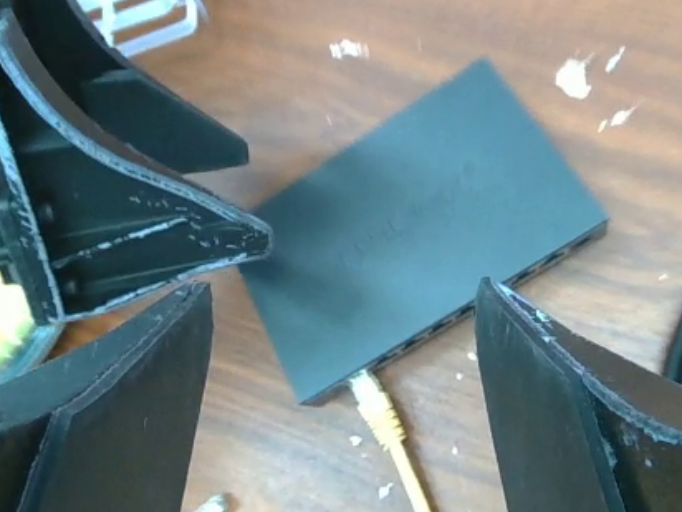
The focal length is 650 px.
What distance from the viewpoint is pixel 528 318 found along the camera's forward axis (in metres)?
0.118

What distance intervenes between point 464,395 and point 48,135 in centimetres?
20.4

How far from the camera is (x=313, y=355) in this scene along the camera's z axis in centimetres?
30.3

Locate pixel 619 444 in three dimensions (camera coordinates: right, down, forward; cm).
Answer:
(3.1, 2.1, 7.2)

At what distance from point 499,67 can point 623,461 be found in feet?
0.960

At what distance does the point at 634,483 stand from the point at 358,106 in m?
0.307

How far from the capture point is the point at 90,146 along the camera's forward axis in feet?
0.654

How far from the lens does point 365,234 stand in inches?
12.13

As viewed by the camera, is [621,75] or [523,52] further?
[523,52]

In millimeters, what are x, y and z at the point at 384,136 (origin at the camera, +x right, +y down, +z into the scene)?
(21, -58, 316)

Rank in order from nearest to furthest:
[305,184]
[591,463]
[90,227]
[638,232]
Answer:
[591,463], [90,227], [638,232], [305,184]

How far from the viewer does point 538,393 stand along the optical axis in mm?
102

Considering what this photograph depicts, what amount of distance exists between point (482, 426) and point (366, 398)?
0.053m

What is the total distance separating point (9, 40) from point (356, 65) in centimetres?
21.7

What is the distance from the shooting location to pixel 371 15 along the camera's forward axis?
367 mm

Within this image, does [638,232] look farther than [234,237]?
Yes

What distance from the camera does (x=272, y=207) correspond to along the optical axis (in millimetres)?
328

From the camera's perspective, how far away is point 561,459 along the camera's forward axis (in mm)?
92

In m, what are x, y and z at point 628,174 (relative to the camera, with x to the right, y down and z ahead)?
(0.133, -0.038, 0.298)

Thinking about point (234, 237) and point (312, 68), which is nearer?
point (234, 237)

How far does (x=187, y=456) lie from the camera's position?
0.435ft

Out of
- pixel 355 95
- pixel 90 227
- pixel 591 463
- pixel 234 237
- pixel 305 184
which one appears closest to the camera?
pixel 591 463

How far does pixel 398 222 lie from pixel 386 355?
6.1 centimetres
